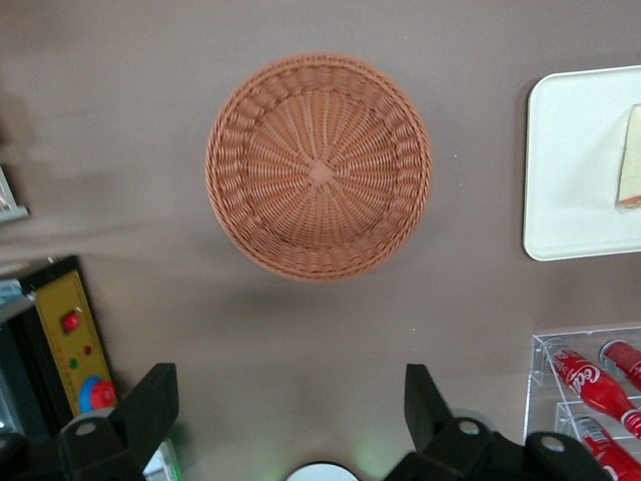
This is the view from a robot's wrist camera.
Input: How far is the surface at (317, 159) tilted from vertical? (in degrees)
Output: 88 deg
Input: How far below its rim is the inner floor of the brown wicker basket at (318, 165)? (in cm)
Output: 4.5 centimeters
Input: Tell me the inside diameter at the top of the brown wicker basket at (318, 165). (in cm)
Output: 27.3 centimeters
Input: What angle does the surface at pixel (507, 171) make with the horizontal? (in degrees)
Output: 0 deg
